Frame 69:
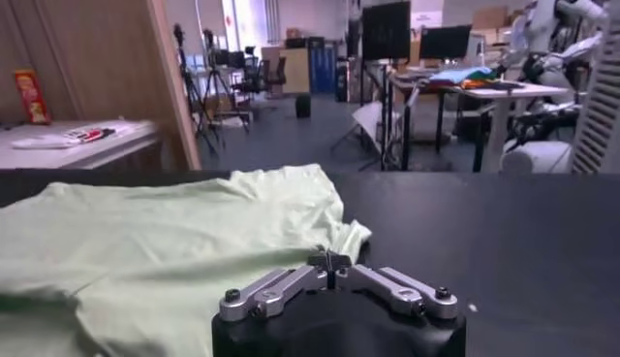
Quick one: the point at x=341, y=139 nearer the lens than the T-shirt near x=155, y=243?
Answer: No
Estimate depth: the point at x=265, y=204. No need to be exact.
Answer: 47 centimetres
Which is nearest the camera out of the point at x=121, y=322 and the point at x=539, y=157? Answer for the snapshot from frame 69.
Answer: The point at x=121, y=322
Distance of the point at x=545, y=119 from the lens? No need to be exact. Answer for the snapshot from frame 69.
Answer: 123 centimetres
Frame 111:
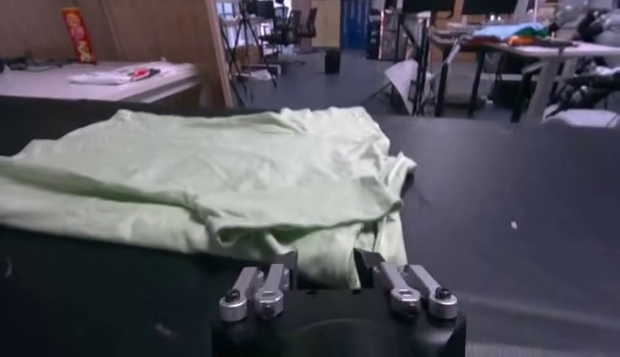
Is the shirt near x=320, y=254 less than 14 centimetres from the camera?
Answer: No
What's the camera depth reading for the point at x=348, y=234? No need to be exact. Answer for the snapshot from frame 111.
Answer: 27 centimetres
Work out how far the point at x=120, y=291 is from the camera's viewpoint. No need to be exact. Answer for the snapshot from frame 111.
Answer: 25 centimetres
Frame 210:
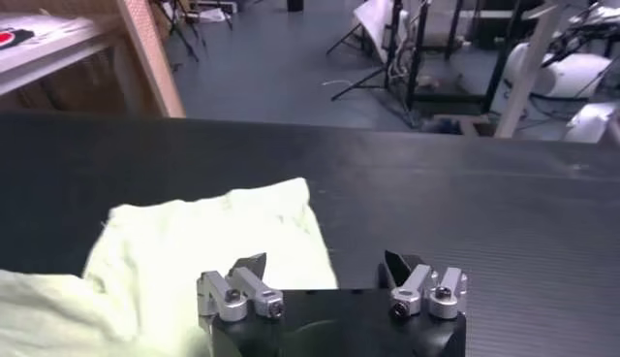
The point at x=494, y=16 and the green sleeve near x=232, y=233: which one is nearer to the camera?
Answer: The green sleeve near x=232, y=233
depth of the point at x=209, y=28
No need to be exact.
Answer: 383 centimetres
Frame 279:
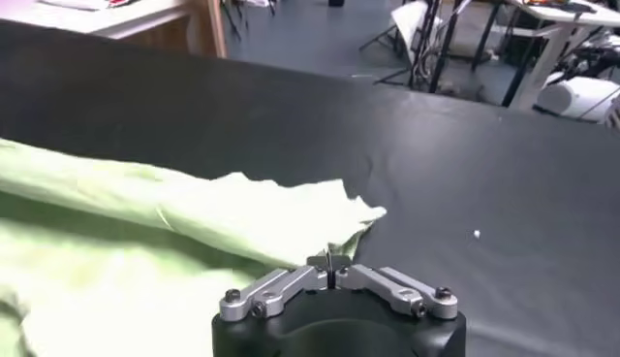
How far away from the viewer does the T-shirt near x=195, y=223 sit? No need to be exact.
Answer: 26 centimetres
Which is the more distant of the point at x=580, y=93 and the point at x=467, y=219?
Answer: The point at x=580, y=93
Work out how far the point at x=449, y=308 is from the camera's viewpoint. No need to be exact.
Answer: 15 centimetres
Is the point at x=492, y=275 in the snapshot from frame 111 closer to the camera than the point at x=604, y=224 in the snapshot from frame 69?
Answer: Yes
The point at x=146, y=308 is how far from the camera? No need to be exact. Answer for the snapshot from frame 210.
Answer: 20 centimetres
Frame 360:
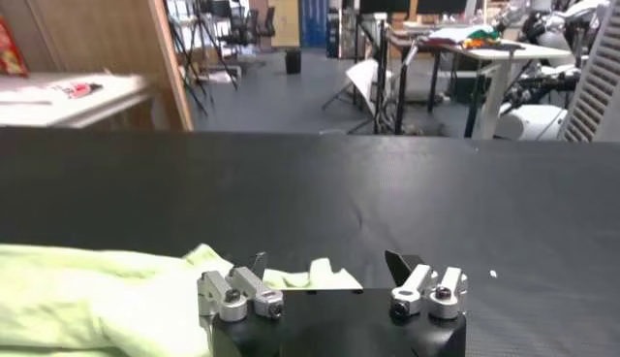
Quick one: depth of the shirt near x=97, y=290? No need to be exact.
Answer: 25 centimetres
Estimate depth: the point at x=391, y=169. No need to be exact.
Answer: 46 centimetres
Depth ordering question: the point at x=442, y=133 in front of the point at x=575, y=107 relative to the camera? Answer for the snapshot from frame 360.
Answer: No
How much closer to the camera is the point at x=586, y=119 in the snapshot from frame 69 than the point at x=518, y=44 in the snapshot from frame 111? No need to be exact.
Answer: 28 centimetres
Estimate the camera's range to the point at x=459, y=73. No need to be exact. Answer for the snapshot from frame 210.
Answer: 256 centimetres
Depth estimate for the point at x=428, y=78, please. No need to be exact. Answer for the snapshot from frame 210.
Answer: 244 centimetres
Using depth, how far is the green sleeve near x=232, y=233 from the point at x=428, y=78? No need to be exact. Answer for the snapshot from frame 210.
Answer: 253 centimetres
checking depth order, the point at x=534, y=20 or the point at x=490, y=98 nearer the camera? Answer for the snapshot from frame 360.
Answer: The point at x=490, y=98
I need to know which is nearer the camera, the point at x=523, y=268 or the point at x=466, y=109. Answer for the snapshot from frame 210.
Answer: The point at x=523, y=268
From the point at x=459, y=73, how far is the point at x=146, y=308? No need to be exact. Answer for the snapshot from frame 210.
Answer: 286 centimetres
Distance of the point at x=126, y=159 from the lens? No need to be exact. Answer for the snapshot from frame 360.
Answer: 52 centimetres
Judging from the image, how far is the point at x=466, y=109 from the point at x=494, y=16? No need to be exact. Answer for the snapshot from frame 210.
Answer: 157 centimetres
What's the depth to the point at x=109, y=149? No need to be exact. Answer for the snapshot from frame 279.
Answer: 39 centimetres
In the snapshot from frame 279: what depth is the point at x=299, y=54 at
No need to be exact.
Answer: 302 centimetres
